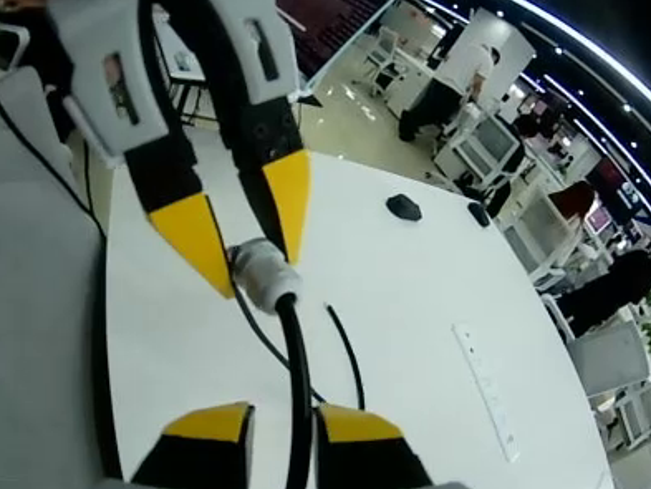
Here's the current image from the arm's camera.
(1) Point (x=267, y=484) is it farther from camera than point (x=544, y=249)?
Solution: No.
(2) Find the distance between point (x=219, y=367) and the camera. (in mm) Just the number.
Solution: 346
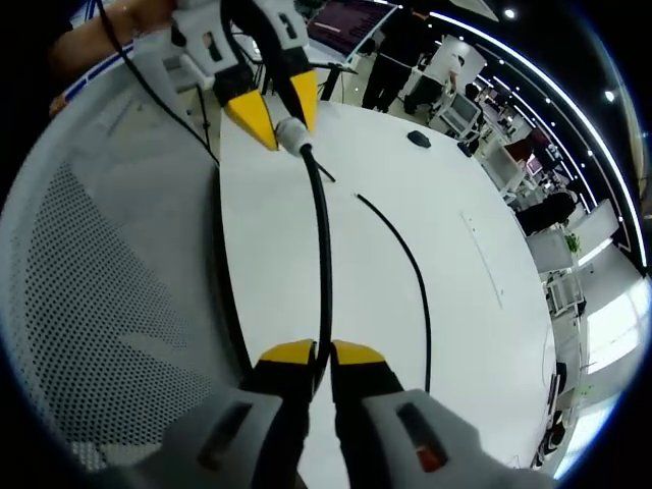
(3) Point (x=439, y=280) is it farther from camera than point (x=283, y=297)?
Solution: Yes.
(4) Find the distance between point (x=443, y=274) and the camera. (in mm) Just the number.
Solution: 369
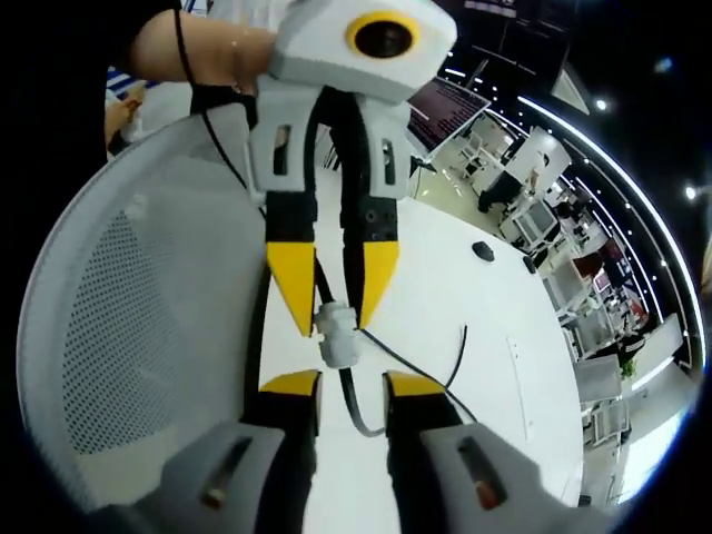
(5) Point (x=328, y=217) is it farther from camera than point (x=309, y=282)?
Solution: Yes.
(6) Find the distance between point (x=346, y=248) and the camera. (in mm) Just the number.
Solution: 122
